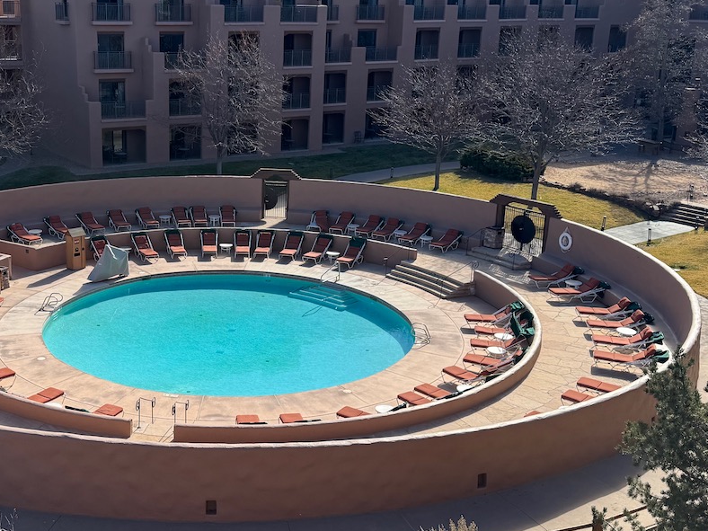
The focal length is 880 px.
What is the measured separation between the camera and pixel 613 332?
26.1 m

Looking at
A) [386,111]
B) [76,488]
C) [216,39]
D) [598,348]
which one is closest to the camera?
[76,488]

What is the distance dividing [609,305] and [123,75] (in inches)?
1073

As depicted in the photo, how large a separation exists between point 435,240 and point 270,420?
596 inches

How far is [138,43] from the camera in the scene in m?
44.2

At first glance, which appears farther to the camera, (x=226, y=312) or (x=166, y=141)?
(x=166, y=141)

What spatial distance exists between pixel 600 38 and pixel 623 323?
38672 millimetres

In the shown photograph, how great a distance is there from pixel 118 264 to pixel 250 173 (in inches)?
638

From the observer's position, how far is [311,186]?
35.7 metres

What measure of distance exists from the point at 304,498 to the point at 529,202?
58.5 feet

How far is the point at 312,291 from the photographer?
99.5 feet

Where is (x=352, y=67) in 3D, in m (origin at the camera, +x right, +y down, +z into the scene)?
(-0.13, -11.30, 50.56)

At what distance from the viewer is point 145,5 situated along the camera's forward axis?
44.0 m

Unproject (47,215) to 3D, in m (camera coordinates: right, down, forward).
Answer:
(-12.02, -1.97, 33.36)

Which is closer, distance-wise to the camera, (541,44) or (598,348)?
(598,348)

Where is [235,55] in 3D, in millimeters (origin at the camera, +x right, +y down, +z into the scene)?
(-5975, -10666, 44051)

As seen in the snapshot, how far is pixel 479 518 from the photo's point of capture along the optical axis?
57.1ft

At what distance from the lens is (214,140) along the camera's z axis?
4445 centimetres

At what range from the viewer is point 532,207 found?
32.6 m

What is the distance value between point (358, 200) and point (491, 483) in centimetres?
1918

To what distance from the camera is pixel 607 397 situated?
19536 mm

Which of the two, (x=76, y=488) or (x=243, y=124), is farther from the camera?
(x=243, y=124)

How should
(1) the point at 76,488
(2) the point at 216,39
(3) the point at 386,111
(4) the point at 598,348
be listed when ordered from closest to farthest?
(1) the point at 76,488, (4) the point at 598,348, (2) the point at 216,39, (3) the point at 386,111
